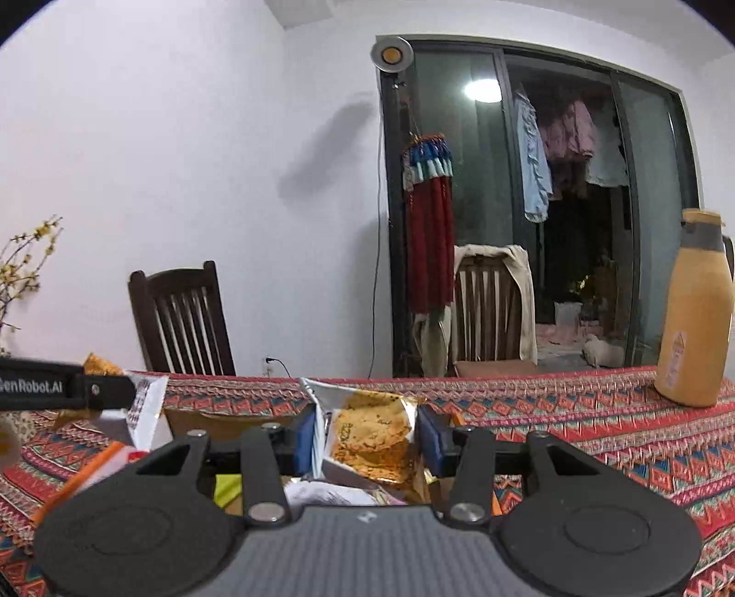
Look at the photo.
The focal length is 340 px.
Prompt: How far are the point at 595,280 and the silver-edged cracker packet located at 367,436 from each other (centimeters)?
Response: 411.4

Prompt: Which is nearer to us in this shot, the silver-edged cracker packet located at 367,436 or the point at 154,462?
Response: point at 154,462

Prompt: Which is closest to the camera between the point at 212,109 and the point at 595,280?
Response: point at 212,109

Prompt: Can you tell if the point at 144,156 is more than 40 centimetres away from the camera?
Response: yes

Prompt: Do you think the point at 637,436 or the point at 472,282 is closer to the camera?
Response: point at 637,436

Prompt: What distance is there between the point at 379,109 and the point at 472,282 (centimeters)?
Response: 112.6

